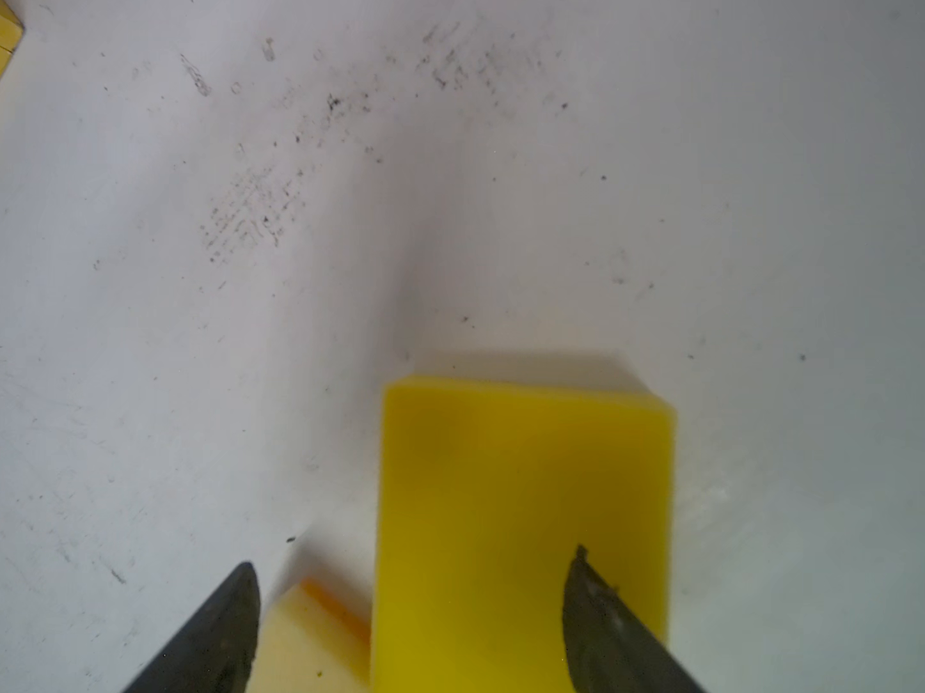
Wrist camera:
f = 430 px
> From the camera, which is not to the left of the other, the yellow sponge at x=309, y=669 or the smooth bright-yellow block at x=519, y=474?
the smooth bright-yellow block
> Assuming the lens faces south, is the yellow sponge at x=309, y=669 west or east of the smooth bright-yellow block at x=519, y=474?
east
